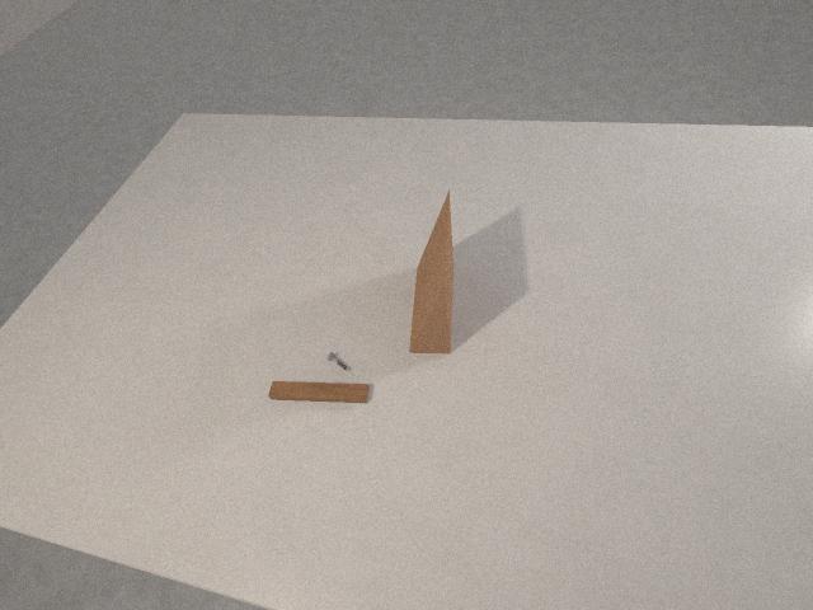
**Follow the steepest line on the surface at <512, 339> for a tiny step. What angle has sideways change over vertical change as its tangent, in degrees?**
90 deg

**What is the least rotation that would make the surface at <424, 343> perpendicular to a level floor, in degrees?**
0 deg

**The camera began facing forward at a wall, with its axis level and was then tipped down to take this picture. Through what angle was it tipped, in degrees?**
55 deg

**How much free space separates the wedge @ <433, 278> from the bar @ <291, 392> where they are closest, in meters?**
0.07 m

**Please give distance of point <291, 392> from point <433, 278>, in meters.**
0.23 m

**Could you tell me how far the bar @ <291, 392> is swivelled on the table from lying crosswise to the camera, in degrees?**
5 deg

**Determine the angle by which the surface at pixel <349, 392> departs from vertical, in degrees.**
89 deg

